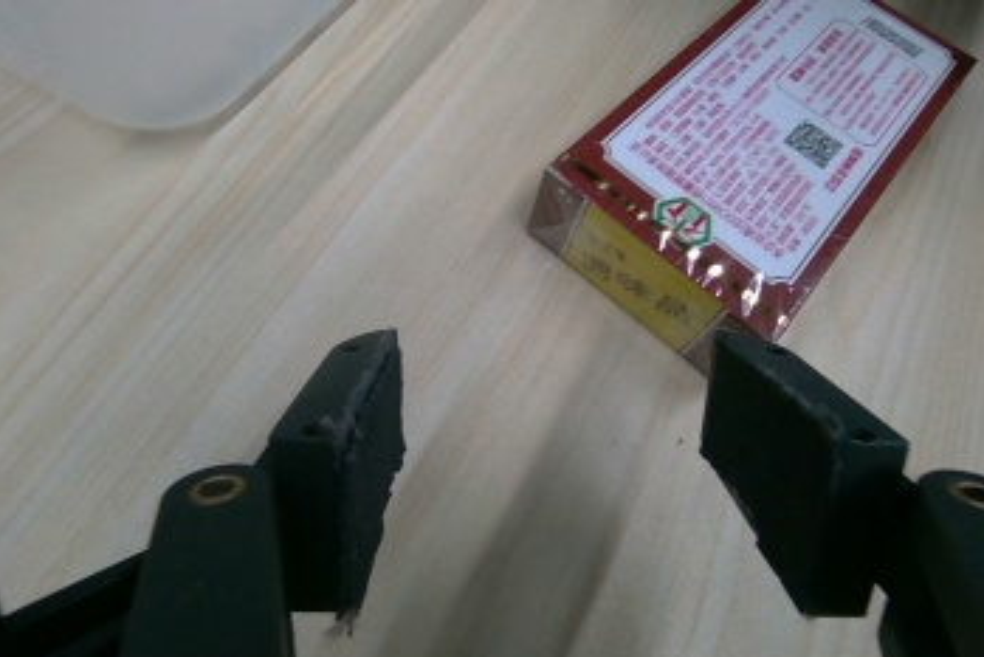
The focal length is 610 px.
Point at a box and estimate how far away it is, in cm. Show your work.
Position in the image: (706, 198)
Edges: (648, 80), (855, 227)
Size in pixels = √((855 - 648)² + (227 - 80)²) = 254 px
Physical size ≈ 5.8 cm
Distance = focal length · physical size / size in pixels = 610 · 5.8 / 254 = 13.9 cm
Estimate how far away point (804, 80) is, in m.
0.151
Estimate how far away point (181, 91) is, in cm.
15.4
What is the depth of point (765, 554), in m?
0.081
